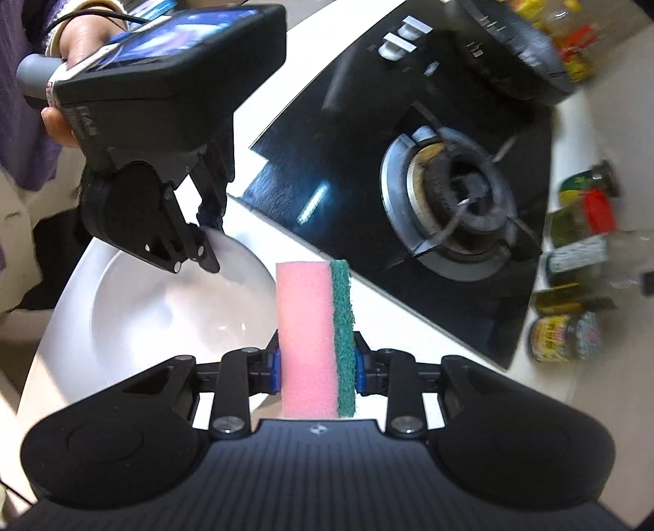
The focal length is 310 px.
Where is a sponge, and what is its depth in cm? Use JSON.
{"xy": [314, 339], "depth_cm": 11.2}
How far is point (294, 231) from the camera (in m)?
0.287
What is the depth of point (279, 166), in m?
0.297
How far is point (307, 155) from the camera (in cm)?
30.5
